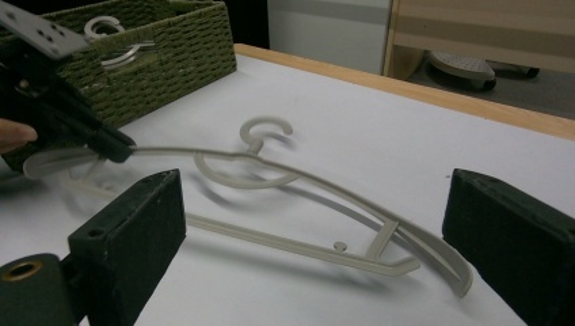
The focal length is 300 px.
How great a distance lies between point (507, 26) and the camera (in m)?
1.145

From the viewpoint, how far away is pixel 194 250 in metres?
0.266

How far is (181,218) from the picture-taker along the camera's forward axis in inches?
3.56

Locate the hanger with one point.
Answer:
(305, 178)

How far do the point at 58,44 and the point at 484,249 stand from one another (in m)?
0.349

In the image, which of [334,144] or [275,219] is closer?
[275,219]

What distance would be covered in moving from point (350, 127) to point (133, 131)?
1.024 feet

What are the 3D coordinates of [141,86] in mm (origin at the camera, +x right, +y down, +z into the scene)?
(-219, -115, 443)

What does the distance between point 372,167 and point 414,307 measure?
15.6 cm

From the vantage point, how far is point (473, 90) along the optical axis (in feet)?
5.376

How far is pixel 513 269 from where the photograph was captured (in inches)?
2.80

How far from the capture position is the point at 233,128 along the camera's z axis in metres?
0.417

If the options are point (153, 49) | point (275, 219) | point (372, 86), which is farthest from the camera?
point (372, 86)

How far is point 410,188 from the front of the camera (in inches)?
12.06

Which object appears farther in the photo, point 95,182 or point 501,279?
point 95,182

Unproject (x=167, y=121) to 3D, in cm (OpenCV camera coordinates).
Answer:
(-18.0, -6.2, 44.3)

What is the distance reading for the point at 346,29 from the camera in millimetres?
1506

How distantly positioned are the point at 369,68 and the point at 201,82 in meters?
1.238
